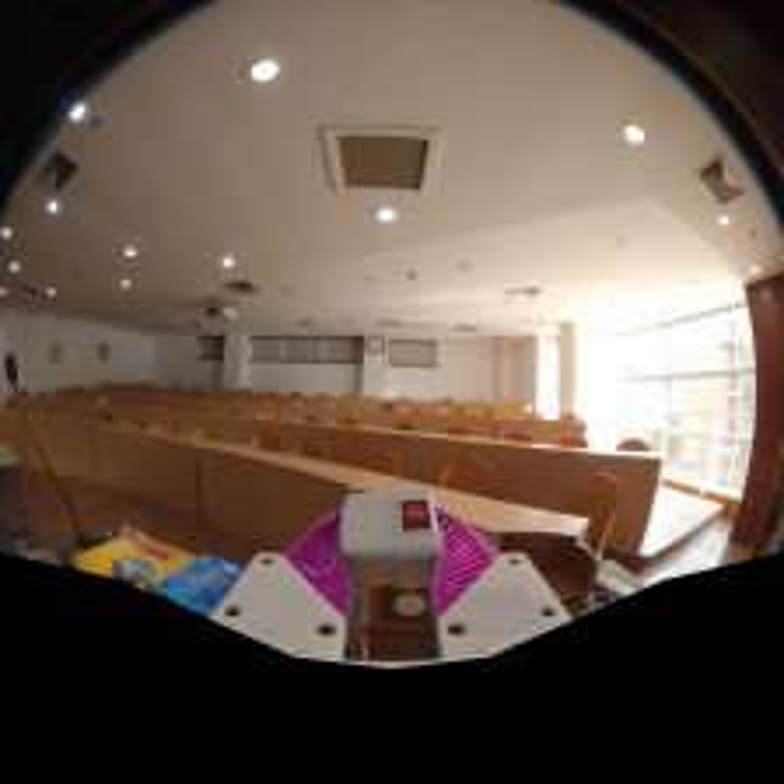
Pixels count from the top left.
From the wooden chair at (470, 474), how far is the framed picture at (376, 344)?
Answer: About 506.5 centimetres apart.
